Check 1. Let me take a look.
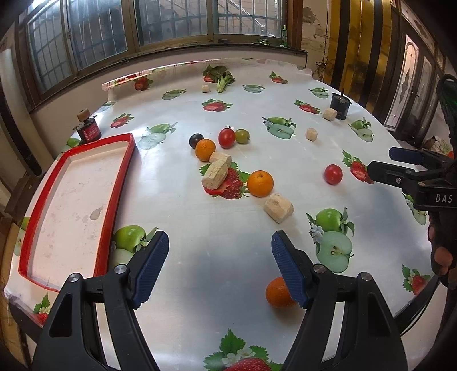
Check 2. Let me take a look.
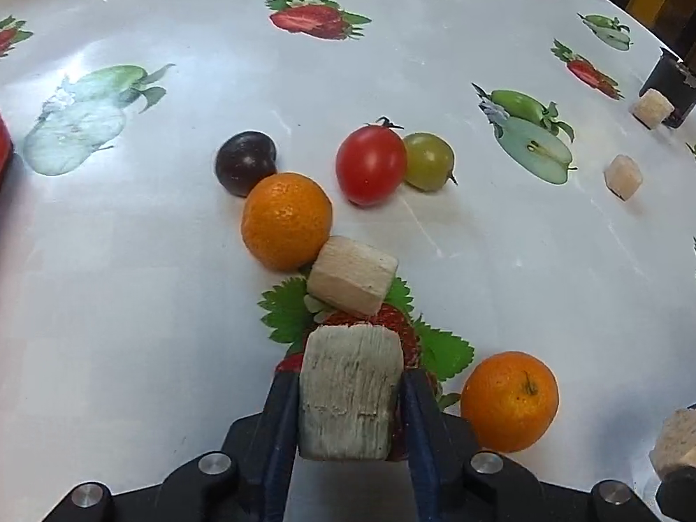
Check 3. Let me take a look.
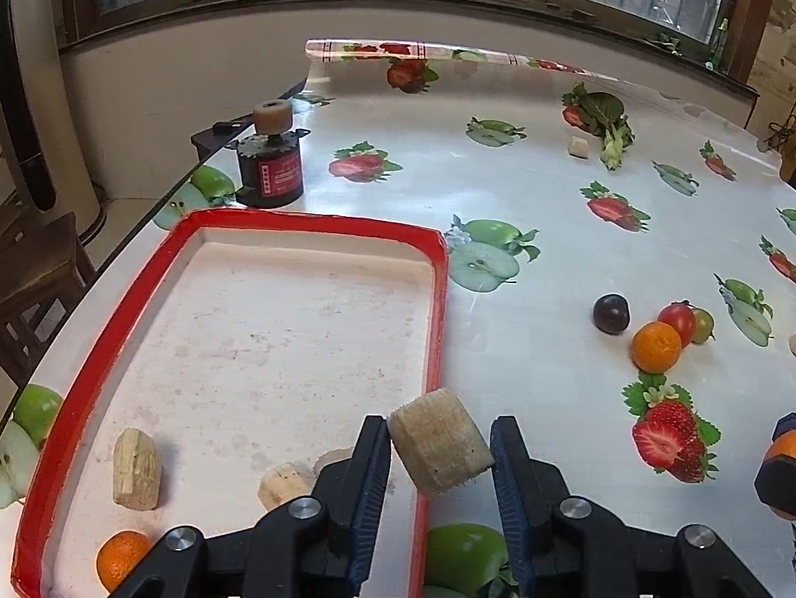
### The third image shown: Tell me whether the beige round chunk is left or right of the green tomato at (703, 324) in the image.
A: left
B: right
A

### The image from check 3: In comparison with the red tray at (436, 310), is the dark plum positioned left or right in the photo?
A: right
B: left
A

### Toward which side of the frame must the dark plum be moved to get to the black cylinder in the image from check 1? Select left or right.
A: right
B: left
A

